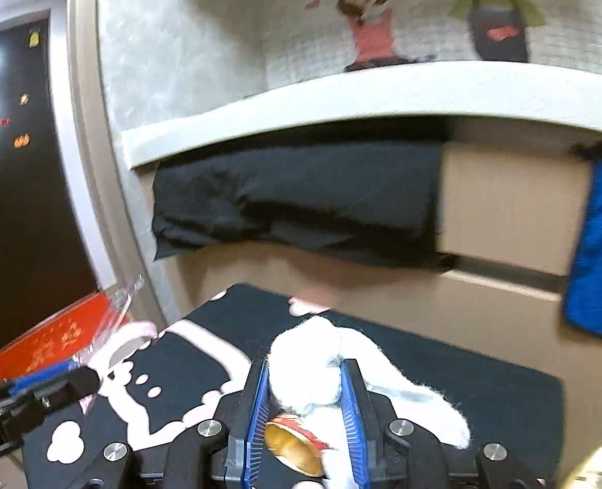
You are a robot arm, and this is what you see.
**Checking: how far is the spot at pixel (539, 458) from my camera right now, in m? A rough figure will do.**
It's about 0.18 m away.

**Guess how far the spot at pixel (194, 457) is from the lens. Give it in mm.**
Around 59 mm.

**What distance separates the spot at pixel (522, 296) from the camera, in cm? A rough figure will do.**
That's 29 cm.

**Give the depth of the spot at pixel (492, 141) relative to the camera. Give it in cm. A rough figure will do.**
It's 27 cm away.

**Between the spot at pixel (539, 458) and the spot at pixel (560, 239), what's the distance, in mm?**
Roughly 225 mm in a straight line.

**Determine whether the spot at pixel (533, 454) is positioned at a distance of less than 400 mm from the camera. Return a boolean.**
True

